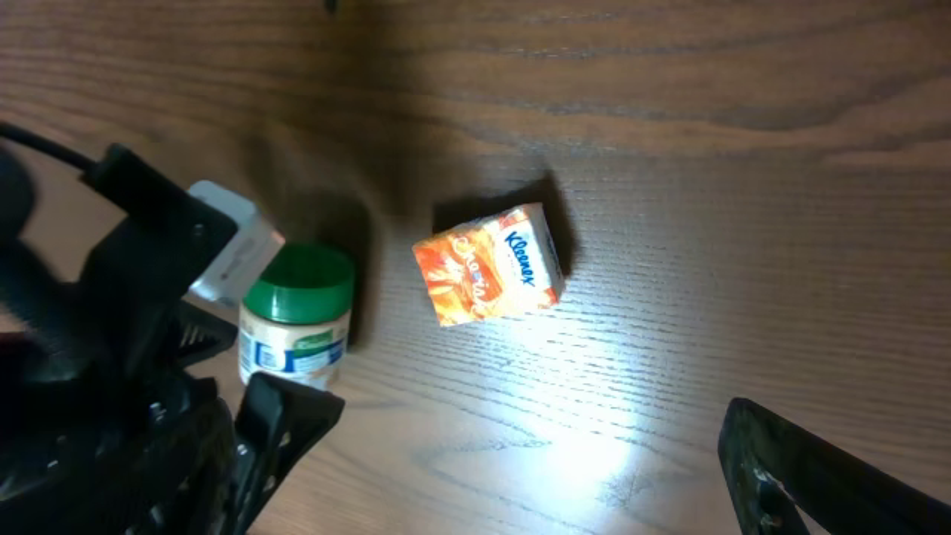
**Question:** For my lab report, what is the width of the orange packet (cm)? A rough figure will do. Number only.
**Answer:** 5

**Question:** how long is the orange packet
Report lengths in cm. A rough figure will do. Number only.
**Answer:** 7

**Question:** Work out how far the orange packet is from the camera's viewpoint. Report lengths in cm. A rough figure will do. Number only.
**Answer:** 25

